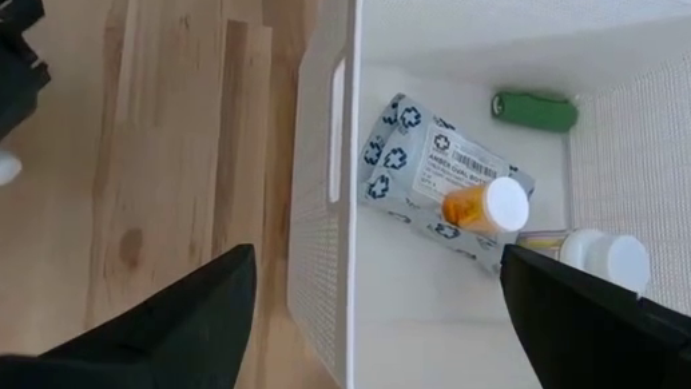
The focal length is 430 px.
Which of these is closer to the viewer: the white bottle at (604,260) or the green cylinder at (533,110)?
the white bottle
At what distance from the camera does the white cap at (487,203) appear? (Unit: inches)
13.8 inches
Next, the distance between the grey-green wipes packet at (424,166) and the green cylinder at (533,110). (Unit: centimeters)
17.8 centimeters
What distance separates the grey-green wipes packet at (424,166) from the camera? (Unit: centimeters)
41.2 centimeters
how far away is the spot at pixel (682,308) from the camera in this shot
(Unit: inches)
15.5 inches
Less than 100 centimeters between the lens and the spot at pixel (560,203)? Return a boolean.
true
